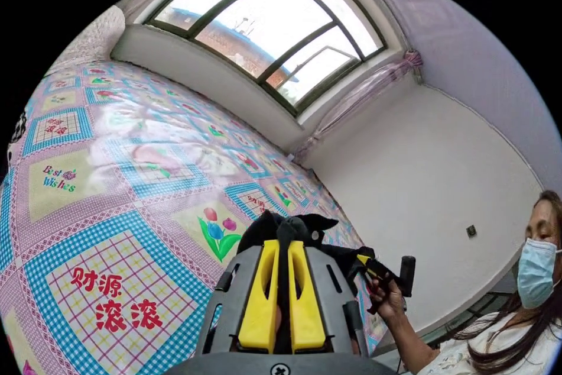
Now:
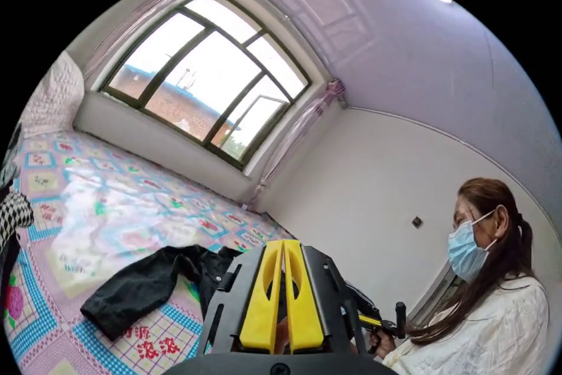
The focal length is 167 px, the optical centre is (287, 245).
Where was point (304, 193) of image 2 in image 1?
[359, 159]
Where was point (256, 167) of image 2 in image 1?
[311, 117]
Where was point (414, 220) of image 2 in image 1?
[469, 228]
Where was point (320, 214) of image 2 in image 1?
[371, 186]
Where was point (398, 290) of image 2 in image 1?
[431, 295]
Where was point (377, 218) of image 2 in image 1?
[433, 210]
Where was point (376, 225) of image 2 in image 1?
[430, 216]
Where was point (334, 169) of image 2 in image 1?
[397, 142]
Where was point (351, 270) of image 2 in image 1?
[389, 257]
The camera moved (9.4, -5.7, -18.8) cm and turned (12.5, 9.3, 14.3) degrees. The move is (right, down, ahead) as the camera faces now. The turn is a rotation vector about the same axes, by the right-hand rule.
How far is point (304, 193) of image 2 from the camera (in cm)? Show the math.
Same point in image 1: (359, 159)
Lens distortion: too large to triangulate
Depth ≈ 229.6 cm
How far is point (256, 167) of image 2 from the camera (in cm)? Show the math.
Same point in image 1: (311, 117)
Lens distortion: too large to triangulate
Depth ≈ 215.8 cm
